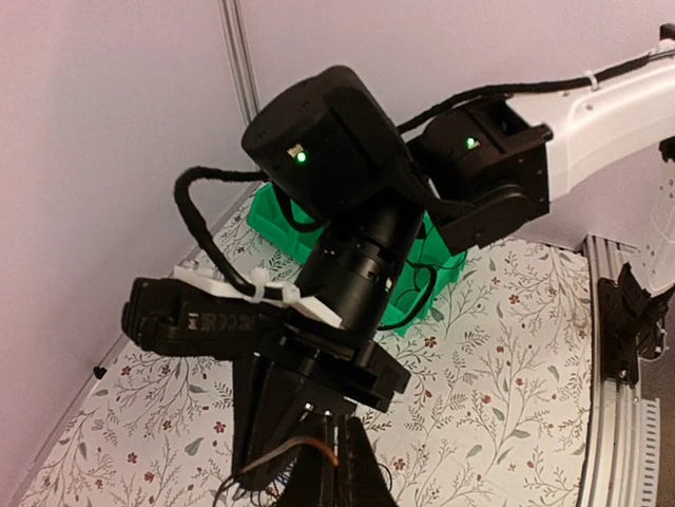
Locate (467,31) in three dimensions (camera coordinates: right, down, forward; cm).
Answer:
(20.6, -33.6, 46.0)

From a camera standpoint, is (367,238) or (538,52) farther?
(538,52)

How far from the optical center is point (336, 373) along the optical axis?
175 millimetres

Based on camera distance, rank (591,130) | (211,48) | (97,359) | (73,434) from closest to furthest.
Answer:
(591,130) < (73,434) < (97,359) < (211,48)

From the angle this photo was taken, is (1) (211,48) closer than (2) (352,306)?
No

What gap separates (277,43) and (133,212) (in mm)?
405

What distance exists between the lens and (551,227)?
25.07 inches

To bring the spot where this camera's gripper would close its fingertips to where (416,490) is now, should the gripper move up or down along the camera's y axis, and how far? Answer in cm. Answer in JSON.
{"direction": "down", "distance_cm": 23.0}

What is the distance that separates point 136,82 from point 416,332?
569 mm

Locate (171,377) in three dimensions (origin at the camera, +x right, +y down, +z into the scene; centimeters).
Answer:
(-24.3, 19.1, 47.6)

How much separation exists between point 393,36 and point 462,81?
0.14 m

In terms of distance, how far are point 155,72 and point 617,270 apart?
0.88 meters

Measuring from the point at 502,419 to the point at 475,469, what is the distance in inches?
2.99

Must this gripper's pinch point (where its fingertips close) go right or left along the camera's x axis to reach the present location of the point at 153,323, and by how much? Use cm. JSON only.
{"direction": "left", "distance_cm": 6.2}

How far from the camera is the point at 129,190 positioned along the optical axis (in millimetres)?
508

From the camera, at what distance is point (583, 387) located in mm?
402

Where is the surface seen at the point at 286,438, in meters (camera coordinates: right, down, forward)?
(-0.025, 0.099, 0.168)

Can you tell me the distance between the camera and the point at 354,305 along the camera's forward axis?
0.19 meters

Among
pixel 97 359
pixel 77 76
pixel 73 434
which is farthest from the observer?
pixel 97 359

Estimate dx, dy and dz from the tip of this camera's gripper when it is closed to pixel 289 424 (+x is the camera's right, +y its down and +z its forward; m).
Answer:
(-0.023, 0.036, 0.071)

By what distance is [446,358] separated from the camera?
0.47 metres

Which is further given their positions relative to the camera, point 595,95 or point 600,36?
point 600,36

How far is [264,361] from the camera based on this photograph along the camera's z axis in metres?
0.18

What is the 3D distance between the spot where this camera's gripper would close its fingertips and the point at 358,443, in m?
0.02

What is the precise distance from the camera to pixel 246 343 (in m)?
0.14

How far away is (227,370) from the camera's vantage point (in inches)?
19.02

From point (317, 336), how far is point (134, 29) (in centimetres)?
53.6
